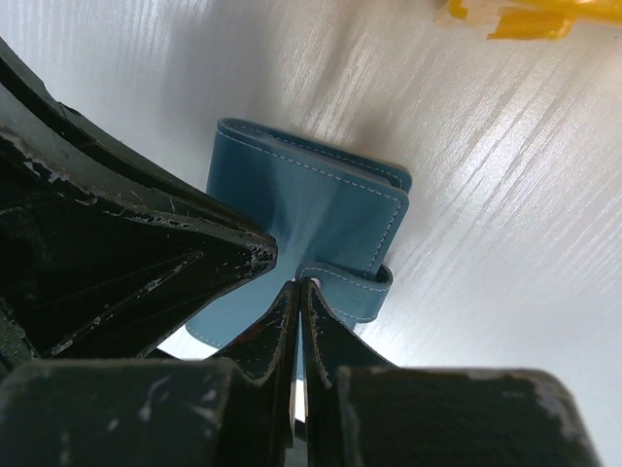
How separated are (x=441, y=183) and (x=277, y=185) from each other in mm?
62

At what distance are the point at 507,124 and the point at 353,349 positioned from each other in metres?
0.098

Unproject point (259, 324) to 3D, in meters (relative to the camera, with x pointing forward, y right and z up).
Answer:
(0.099, -0.013, -0.023)

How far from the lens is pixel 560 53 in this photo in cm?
11.8

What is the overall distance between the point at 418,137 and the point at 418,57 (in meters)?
0.027

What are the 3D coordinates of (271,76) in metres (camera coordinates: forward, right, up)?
(0.140, -0.015, 0.059)

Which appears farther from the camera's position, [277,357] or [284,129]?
[284,129]

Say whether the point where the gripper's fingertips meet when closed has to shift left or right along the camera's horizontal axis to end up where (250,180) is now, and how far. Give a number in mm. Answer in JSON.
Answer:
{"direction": "left", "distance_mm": 19}

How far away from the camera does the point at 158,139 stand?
0.162 metres

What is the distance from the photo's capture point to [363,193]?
13.7 cm

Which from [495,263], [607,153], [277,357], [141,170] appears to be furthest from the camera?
[495,263]

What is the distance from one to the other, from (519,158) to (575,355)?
3.70 inches

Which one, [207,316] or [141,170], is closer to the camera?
[141,170]

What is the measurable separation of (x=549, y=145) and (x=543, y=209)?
24mm

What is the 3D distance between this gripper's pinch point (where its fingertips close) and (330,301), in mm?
17

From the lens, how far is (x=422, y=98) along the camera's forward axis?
0.133m

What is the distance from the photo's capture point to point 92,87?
158 mm

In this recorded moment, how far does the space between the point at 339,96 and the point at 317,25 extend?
0.081ft

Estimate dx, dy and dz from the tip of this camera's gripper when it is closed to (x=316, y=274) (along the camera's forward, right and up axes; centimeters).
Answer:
(0.5, 0.6, 0.5)

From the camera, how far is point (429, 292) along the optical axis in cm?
16.5

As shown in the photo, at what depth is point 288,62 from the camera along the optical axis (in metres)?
0.137

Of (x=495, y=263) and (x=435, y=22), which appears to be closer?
(x=435, y=22)

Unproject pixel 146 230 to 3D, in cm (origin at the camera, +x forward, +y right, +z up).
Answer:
(9.7, -4.2, 0.2)

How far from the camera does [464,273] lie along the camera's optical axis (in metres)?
0.158

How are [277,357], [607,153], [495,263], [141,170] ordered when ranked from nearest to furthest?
[277,357], [141,170], [607,153], [495,263]

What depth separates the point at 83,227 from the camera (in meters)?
0.086

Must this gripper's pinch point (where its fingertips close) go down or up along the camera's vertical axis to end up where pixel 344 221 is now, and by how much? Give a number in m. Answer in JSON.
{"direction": "up", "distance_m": 0.026}
